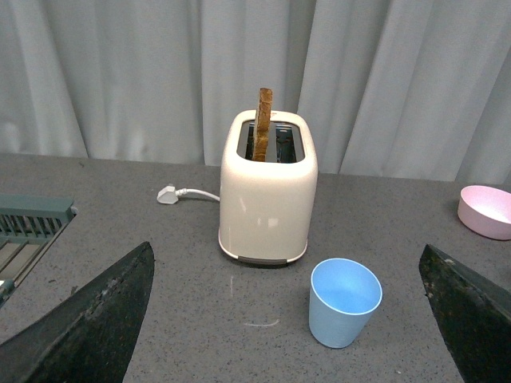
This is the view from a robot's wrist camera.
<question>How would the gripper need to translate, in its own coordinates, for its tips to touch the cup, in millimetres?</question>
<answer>Should be 105 millimetres to the right, 236 millimetres down and 204 millimetres forward.</answer>
